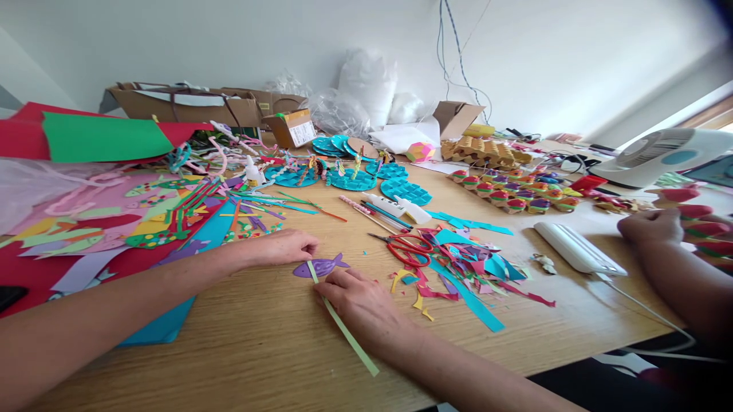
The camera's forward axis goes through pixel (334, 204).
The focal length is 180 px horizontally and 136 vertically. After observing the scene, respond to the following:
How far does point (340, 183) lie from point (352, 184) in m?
0.03

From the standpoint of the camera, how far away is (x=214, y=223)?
0.33 meters

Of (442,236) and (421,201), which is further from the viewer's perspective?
(421,201)

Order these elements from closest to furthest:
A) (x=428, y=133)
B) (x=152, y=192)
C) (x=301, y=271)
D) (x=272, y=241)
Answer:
(x=272, y=241)
(x=301, y=271)
(x=152, y=192)
(x=428, y=133)

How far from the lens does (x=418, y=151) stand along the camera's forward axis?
632 mm

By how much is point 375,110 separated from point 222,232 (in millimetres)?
894

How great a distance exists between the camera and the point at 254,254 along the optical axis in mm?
196

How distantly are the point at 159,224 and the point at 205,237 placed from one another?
0.09 meters

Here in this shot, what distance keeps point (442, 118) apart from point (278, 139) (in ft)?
2.68

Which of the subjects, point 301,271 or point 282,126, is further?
point 282,126

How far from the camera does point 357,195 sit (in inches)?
17.80

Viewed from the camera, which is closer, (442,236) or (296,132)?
(442,236)

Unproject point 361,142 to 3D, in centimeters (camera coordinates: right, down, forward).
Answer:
(10.4, -31.8, 68.9)

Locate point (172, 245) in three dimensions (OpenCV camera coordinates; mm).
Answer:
(-253, 84, 280)

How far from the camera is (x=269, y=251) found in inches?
8.11

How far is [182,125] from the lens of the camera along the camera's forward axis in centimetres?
45.4

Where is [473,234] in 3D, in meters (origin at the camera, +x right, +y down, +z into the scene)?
(0.297, 0.084, 0.384)

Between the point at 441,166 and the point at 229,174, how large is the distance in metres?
0.71

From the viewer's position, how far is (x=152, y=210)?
0.33m

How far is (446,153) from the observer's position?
72.5 centimetres

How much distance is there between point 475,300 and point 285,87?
1059 mm

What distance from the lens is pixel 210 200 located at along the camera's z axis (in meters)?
0.37

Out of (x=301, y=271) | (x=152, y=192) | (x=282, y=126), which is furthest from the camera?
(x=282, y=126)
